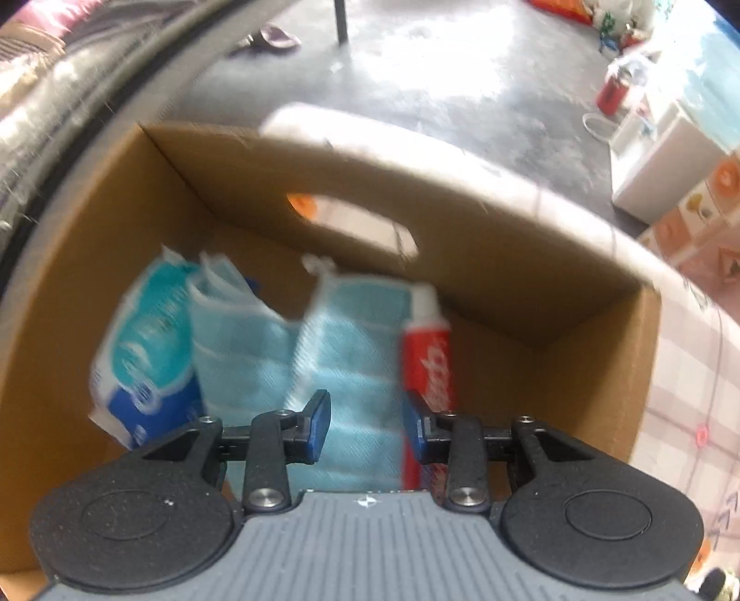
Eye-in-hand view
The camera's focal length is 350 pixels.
Query: Judging from the image, how far is the spot at (485, 260) from the spot at (572, 238), in centimetres?
Result: 4.6 centimeters.
Query: Is the spot at (628, 358) in excess of 4 centimeters from the lens?
Result: Yes.
Query: Could you check if the spot at (296, 533) is closer to the camera than 6.9 centimeters?
Result: Yes.
Query: The spot at (485, 260) — depth, in centimetres?
Result: 14.5 centimeters.
Query: What's the z-distance of the spot at (231, 303) from the camera, in centimetres?
Result: 15.8 centimeters.
Query: What's the depth of the spot at (572, 238) in this frame, in centimetres?
Result: 10.3 centimeters.
